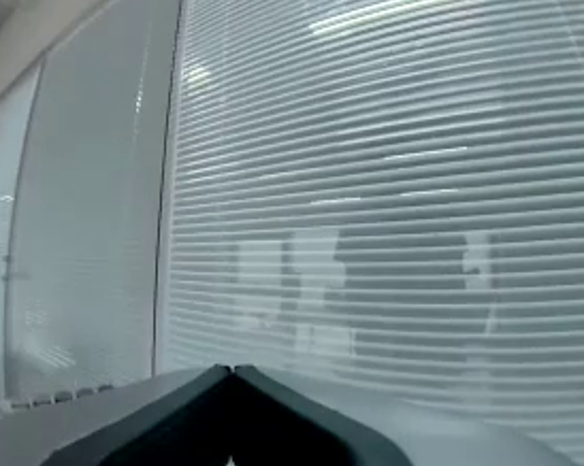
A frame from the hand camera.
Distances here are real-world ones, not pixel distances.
* **est. distance the spot at <305, 28> to the spot at <474, 439>:** 0.818 metres
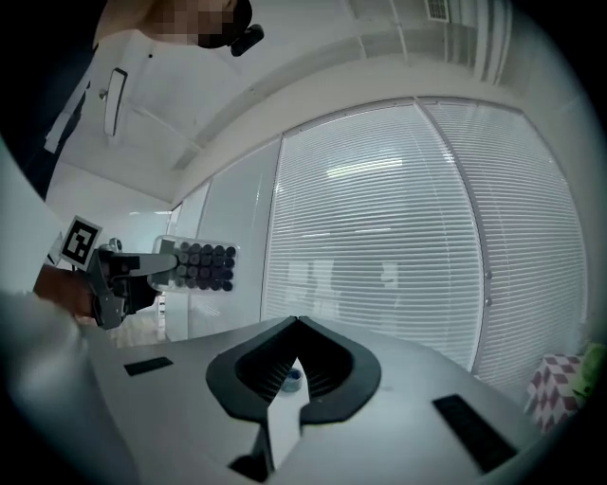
* **est. distance the spot at <198, 227> to the spot at <319, 303>:** 1.469 metres
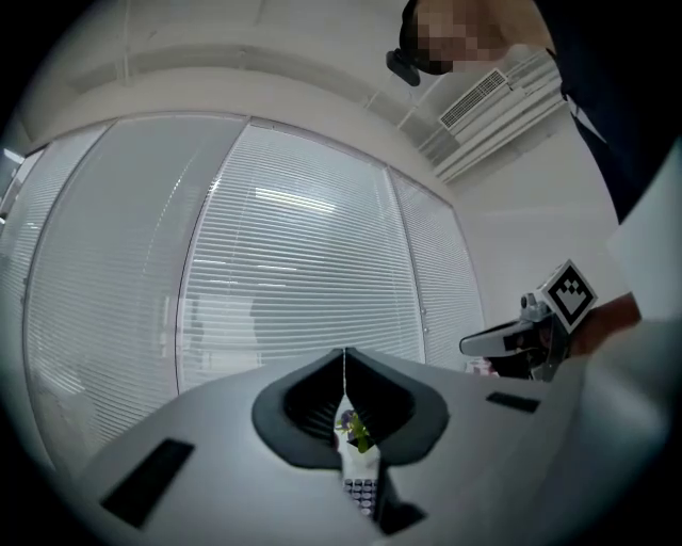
* **est. distance the spot at <247, 353> to the spot at <406, 283>:** 0.790 metres
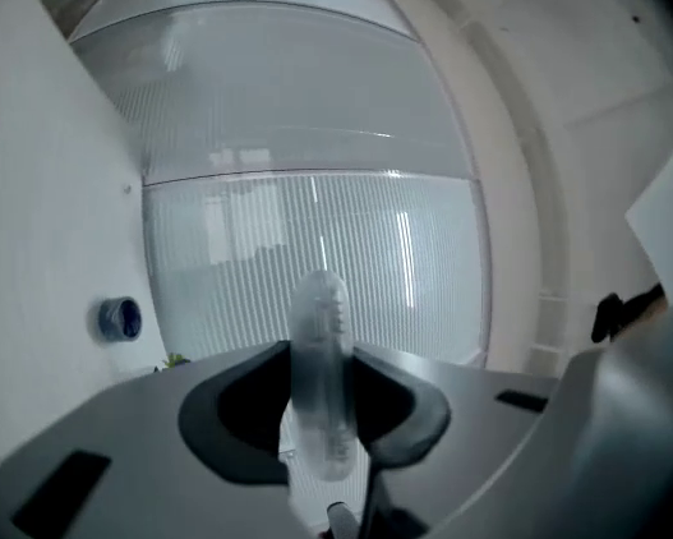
* **est. distance the spot at <253, 134> to the spot at <165, 199>:** 0.334 metres
